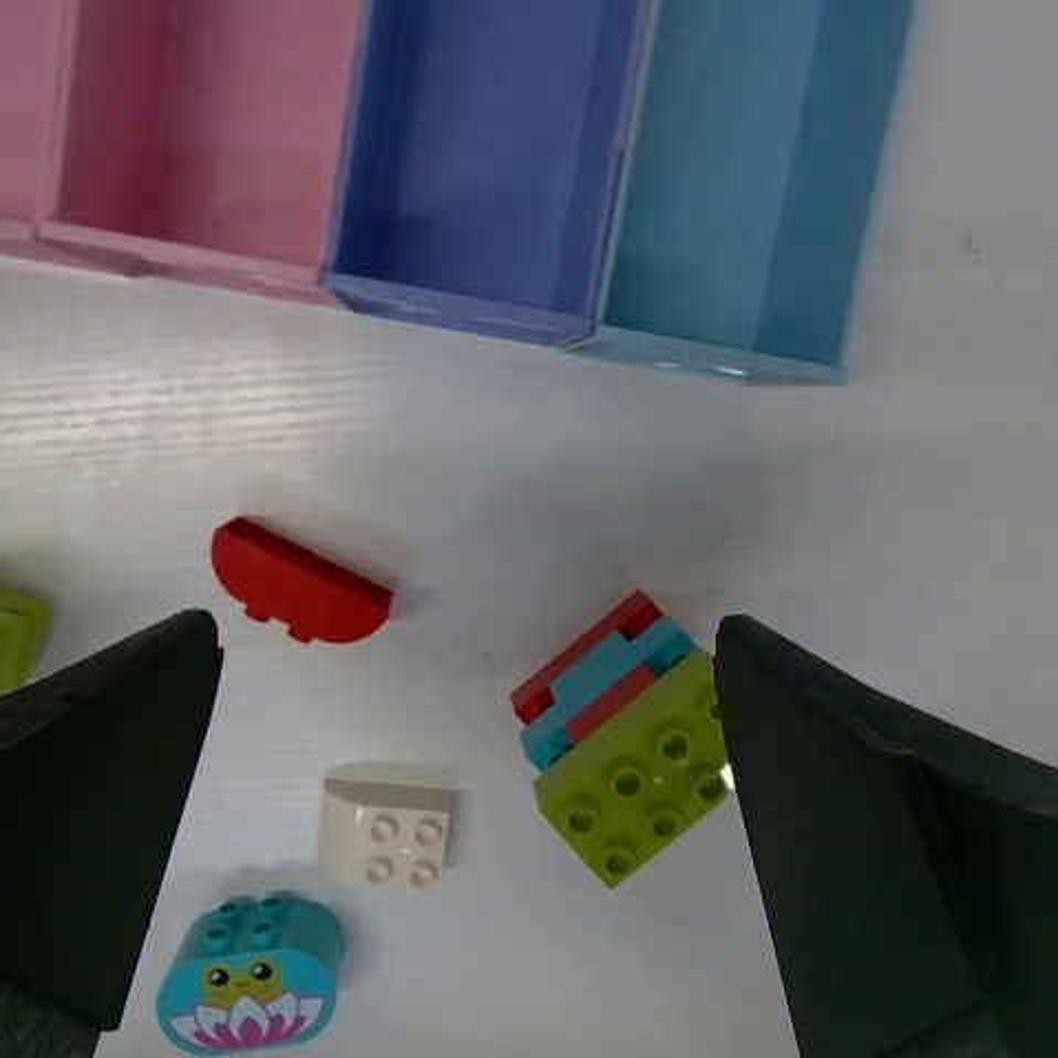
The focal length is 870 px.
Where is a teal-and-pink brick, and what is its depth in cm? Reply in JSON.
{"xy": [246, 970], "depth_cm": 30.1}
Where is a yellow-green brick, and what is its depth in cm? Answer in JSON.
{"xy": [643, 771], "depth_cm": 23.3}
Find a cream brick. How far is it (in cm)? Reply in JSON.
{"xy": [389, 824], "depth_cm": 30.9}
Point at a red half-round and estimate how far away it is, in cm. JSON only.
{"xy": [297, 586], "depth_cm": 28.5}
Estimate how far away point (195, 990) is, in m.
0.301
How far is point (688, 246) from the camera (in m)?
0.306
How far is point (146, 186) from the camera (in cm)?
28.4
